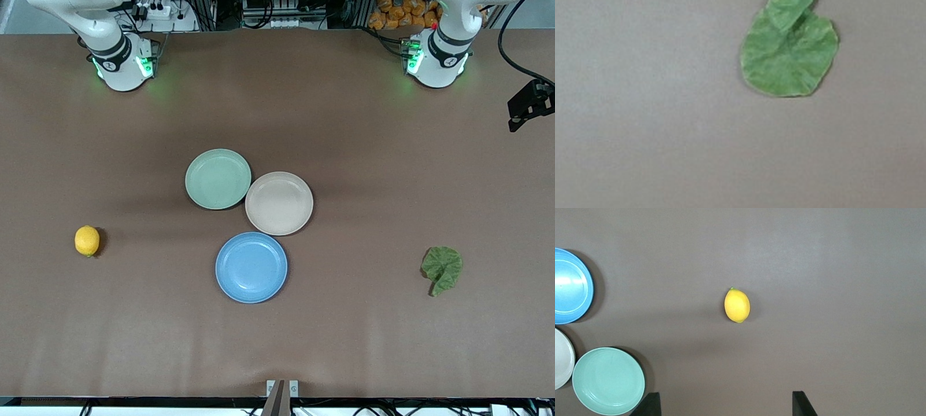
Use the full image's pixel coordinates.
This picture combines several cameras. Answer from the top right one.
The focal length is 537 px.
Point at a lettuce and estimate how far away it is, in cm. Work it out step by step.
Location: (790, 47)
Opposite edges: (756, 16), (834, 55)
Size in the image = √((834 − 756)² + (55 − 16)²) = 87 px
Actual size ≈ 10.1 cm
Depth = focal length × actual size / size in the image = 537 × 10.1 / 87 = 62.3 cm
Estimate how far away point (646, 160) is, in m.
0.66
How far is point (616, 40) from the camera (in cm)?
63.6
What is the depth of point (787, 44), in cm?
62.5
